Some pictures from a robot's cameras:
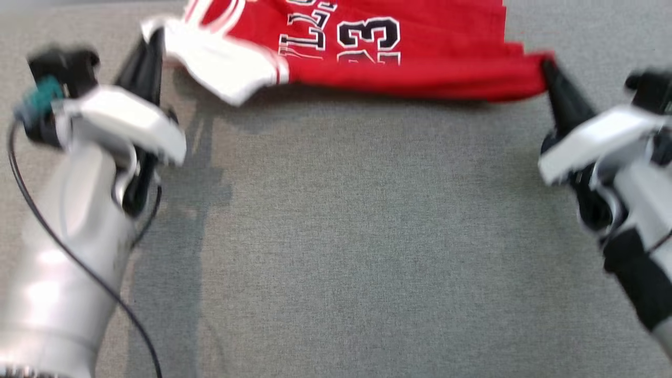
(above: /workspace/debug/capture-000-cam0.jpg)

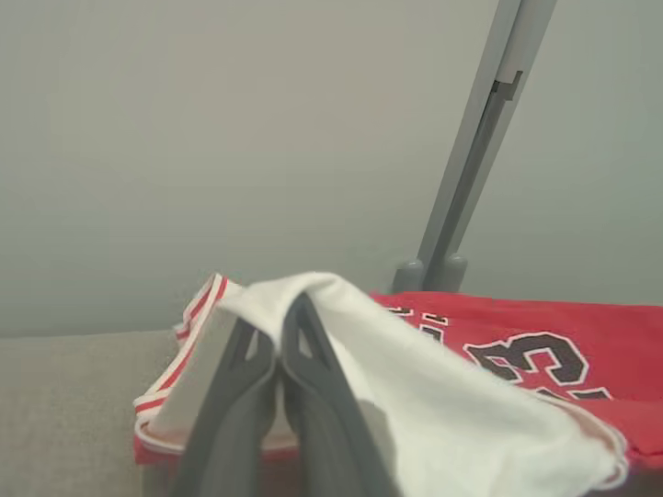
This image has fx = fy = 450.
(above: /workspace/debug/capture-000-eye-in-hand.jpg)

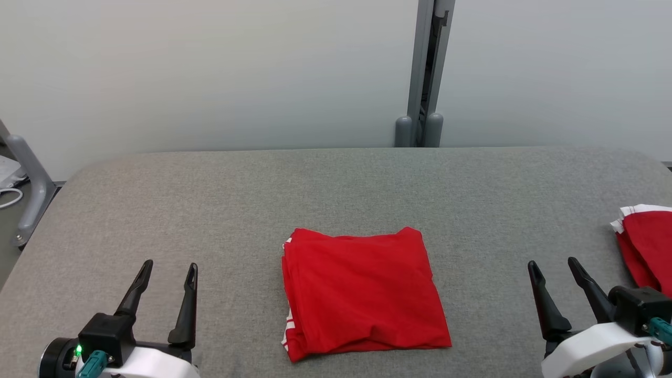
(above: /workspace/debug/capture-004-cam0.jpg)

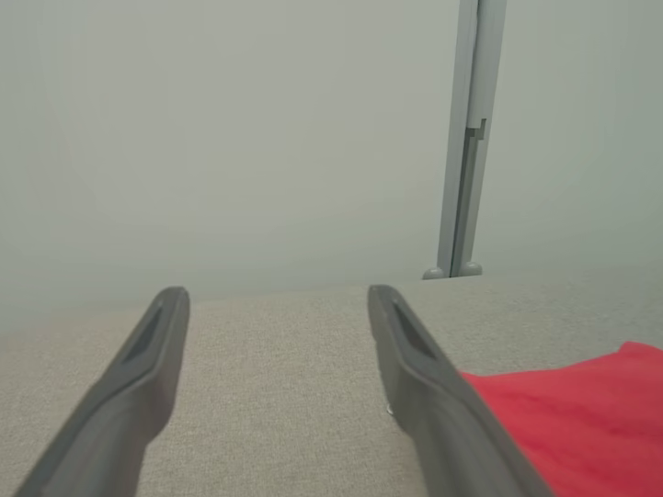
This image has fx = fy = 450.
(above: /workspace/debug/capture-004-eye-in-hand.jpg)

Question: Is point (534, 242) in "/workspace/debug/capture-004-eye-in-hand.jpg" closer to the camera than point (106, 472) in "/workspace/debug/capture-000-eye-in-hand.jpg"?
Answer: No.

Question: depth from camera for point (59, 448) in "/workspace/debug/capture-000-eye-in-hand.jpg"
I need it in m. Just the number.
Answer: 0.199

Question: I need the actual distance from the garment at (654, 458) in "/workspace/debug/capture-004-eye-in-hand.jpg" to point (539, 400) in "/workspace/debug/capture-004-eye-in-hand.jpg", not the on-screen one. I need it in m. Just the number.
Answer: 0.064

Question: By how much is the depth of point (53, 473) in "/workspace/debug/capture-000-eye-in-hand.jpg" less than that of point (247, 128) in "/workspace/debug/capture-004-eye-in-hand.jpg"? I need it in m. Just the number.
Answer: 0.518

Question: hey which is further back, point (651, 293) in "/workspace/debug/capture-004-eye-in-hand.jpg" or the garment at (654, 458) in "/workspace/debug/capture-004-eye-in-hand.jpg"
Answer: point (651, 293) in "/workspace/debug/capture-004-eye-in-hand.jpg"

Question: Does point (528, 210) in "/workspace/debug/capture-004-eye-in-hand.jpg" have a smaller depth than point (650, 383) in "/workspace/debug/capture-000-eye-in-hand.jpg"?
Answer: No.

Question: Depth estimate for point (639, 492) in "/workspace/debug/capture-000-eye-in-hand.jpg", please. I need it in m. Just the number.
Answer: 0.237

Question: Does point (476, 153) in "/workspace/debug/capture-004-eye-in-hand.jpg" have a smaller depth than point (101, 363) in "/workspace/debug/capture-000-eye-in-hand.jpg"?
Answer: No.

